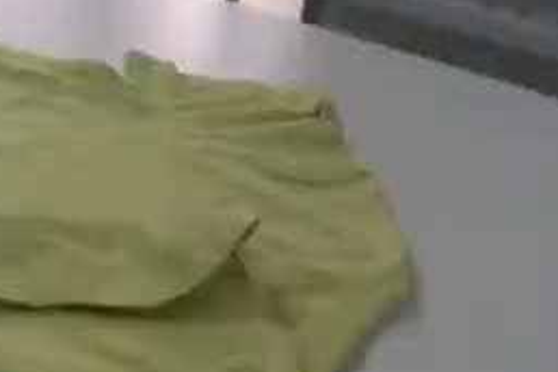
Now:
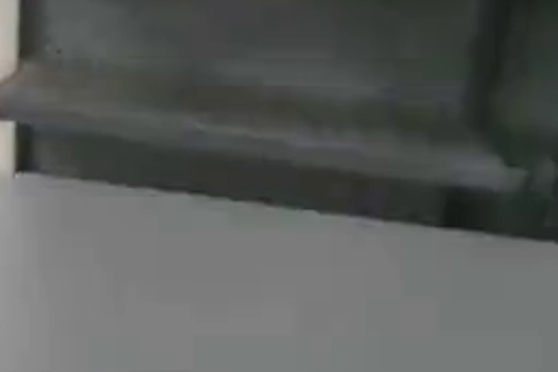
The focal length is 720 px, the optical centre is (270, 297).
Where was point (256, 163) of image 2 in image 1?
[539, 66]
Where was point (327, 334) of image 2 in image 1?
out of view
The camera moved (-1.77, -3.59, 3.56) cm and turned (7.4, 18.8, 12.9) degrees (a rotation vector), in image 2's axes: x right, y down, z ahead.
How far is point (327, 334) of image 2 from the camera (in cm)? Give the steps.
Match in image 1: out of view, so can't triangulate
Estimated depth ≈ 45.0 cm
